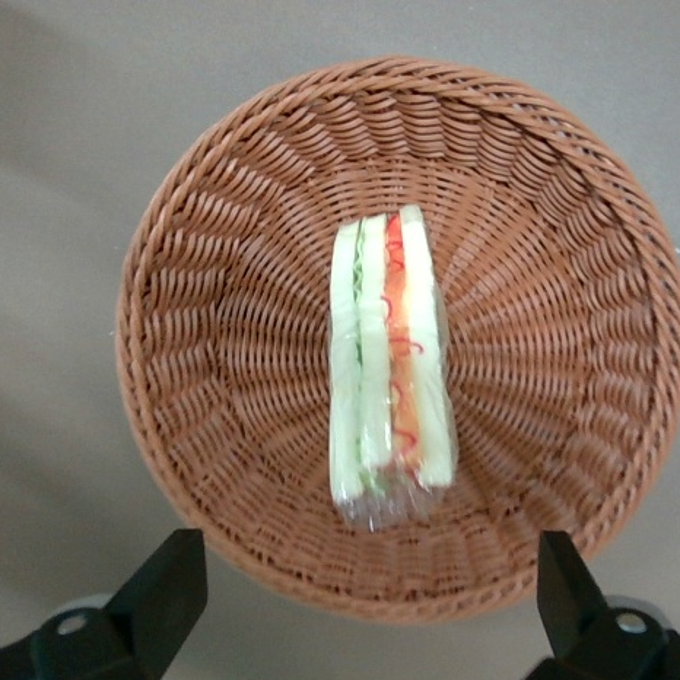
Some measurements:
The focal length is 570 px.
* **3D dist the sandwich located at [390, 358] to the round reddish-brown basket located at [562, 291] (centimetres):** 12.2
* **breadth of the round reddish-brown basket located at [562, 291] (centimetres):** 28.9
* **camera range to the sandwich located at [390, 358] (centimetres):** 24.7
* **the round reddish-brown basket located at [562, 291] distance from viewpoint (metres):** 0.316
